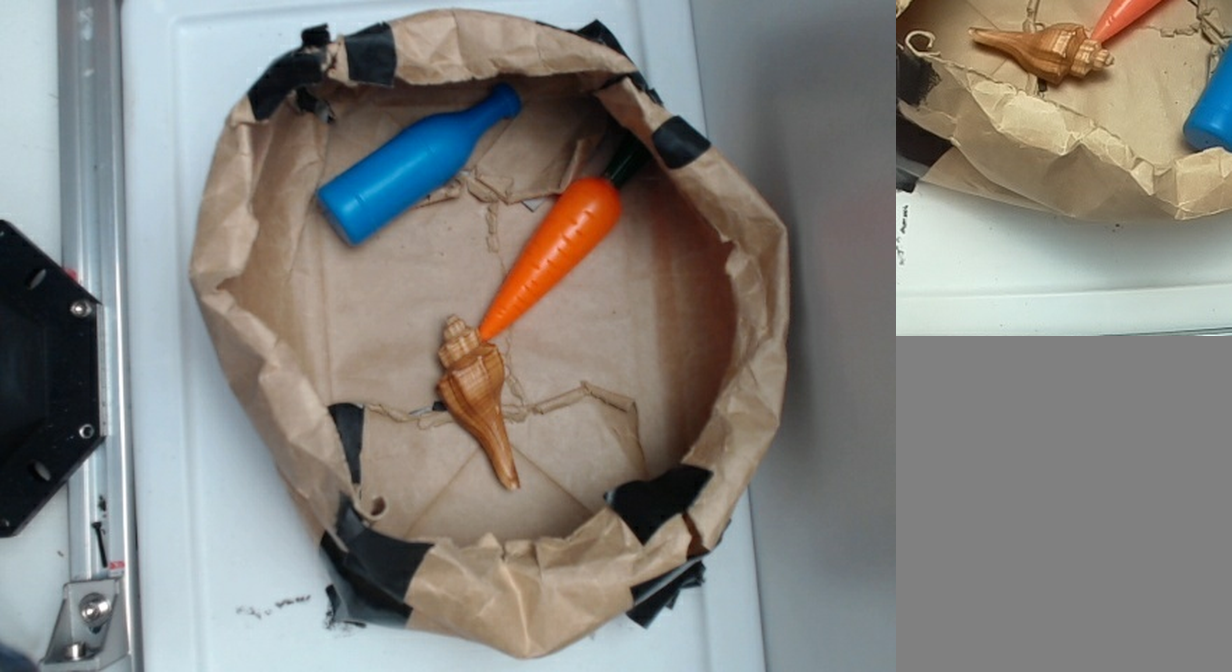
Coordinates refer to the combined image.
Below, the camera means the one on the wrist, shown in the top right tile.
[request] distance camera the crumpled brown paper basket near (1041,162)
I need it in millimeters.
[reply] approx. 179 millimeters
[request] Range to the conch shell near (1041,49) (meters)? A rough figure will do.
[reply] approx. 0.28 meters
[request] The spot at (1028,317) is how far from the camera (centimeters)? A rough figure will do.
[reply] approx. 27 centimeters
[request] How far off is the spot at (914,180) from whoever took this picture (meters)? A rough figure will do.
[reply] approx. 0.28 meters
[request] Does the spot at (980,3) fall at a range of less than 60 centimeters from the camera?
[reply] yes
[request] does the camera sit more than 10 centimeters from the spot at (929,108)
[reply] yes
